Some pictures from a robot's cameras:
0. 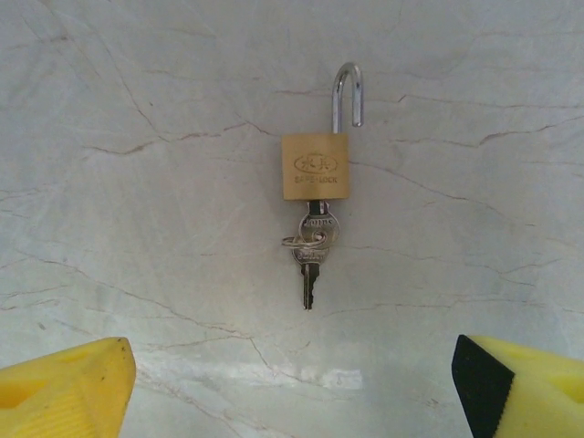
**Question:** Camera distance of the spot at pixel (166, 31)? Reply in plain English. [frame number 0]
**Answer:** 0.142 m.

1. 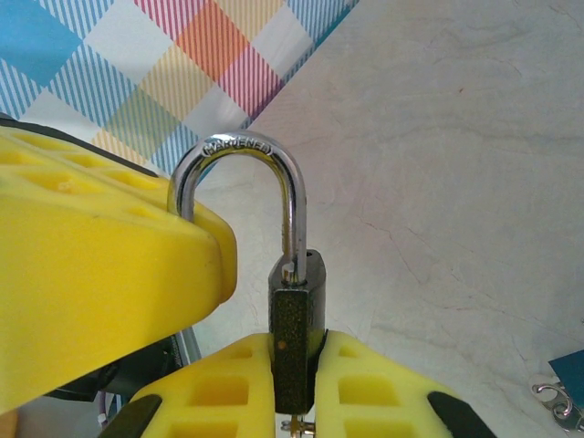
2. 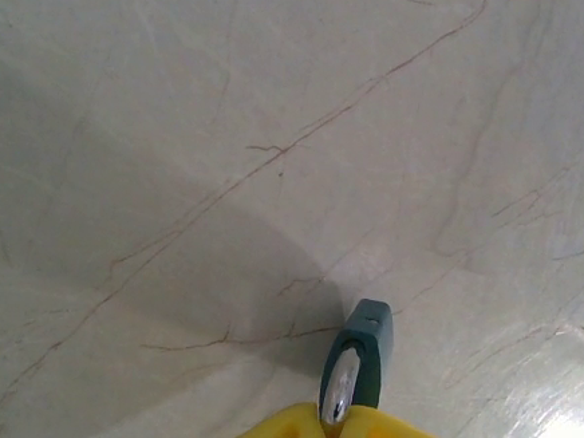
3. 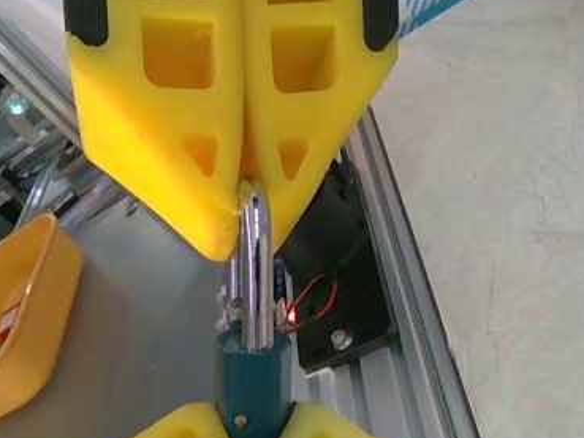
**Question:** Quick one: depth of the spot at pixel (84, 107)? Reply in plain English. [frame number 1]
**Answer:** 0.533 m from the camera.

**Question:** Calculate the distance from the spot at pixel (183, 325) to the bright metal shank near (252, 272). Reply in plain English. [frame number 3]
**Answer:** Just about 0.470 m.

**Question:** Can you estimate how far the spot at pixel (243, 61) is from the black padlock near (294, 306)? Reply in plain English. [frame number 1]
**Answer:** Close to 0.607 m.

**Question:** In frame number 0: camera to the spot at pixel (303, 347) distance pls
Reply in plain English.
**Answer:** About 0.145 m.

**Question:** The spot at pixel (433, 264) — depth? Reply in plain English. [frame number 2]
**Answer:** Roughly 0.129 m.

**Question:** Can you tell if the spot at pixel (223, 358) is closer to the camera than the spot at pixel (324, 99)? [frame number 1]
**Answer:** yes

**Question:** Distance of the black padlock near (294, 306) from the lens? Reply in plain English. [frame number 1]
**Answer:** The black padlock near (294, 306) sits about 0.072 m away.

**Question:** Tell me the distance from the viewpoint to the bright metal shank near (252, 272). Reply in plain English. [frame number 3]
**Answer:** Maybe 0.087 m.

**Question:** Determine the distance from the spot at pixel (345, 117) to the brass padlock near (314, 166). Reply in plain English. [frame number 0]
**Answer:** My estimate is 0.026 m.

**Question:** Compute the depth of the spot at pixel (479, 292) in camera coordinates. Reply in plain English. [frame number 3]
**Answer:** It's roughly 0.388 m from the lens.

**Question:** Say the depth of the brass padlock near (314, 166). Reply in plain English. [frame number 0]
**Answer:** Somewhere near 0.131 m.

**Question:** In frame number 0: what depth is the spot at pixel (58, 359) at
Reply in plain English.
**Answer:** Maybe 0.078 m.

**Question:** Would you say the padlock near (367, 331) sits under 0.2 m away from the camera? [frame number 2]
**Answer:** yes

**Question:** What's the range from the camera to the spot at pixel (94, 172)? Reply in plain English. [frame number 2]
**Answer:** Looks like 0.090 m.

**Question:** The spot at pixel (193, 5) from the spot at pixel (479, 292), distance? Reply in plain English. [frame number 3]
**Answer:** Close to 0.335 m.

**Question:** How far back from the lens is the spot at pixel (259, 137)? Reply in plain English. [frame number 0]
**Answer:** 0.142 m.

